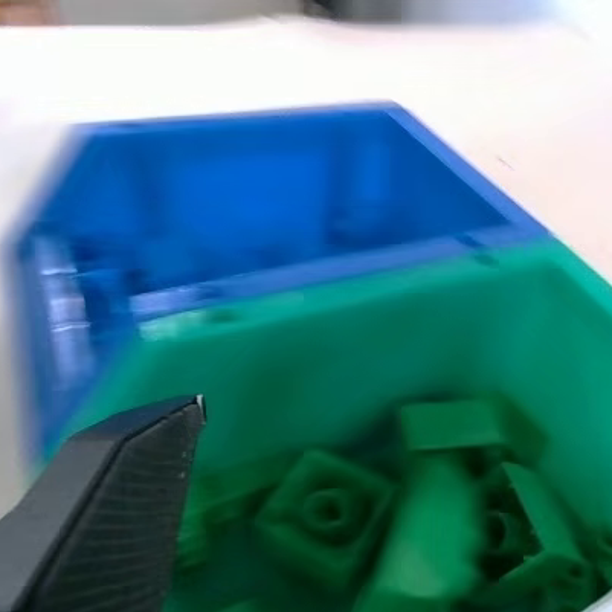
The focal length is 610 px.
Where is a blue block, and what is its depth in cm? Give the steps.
Position in the image: (165, 217)
Endpoints: (16, 311), (428, 129)
Size in the image = sqrt((428 - 16)^2 + (311 - 129)^2) = 450 px
Physical size: about 18.3 cm
Depth = focal length * physical size / size in the image = 610 * 18.3 / 450 = 24.8 cm
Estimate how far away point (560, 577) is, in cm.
18.4
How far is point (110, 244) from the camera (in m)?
0.252
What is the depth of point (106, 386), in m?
0.156
